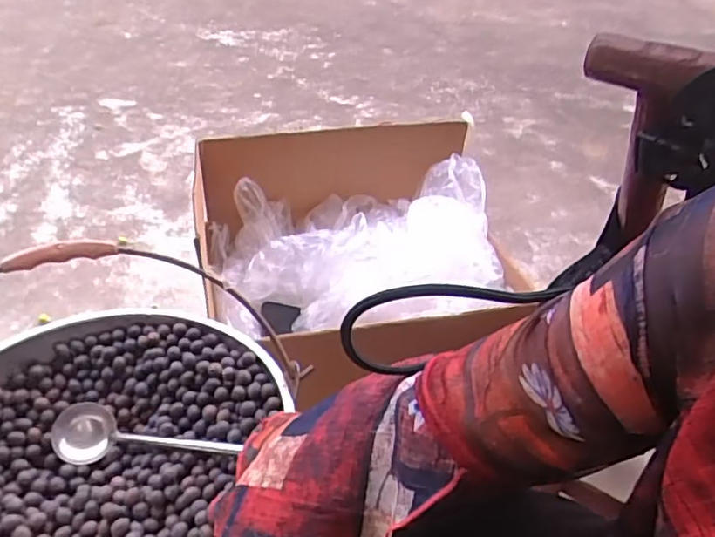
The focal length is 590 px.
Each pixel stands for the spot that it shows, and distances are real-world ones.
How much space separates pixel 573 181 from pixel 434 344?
1.047 m

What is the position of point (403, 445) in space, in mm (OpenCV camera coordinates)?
(22, 86, 287)

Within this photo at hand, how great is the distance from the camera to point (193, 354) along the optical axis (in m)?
0.602

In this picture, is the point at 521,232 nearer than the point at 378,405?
No

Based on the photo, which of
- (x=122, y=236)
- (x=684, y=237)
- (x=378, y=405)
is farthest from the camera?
(x=122, y=236)

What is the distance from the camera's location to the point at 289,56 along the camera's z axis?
2.526 m

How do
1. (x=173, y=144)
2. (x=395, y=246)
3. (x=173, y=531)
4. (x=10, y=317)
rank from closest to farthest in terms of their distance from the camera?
(x=173, y=531) → (x=395, y=246) → (x=10, y=317) → (x=173, y=144)

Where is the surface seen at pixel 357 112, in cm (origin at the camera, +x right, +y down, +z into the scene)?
(-0.1, -53.4, 200.3)

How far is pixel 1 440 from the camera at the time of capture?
0.552m

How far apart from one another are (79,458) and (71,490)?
1.10 inches

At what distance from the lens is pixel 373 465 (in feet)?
0.987

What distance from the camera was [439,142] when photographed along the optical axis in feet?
3.289

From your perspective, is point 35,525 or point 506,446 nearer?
point 506,446

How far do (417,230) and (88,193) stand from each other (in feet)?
3.159

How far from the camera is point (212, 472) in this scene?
1.685 ft

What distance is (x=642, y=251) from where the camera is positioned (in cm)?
23.6

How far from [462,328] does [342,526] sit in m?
0.536

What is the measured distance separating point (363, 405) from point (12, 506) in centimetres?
38.3

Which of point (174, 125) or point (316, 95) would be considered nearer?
point (174, 125)

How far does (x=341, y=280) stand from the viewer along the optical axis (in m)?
0.869

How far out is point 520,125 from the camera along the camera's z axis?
1.965 m

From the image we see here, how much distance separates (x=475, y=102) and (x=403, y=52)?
65.3 centimetres

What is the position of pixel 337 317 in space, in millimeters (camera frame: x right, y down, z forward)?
(-27, 69, 819)
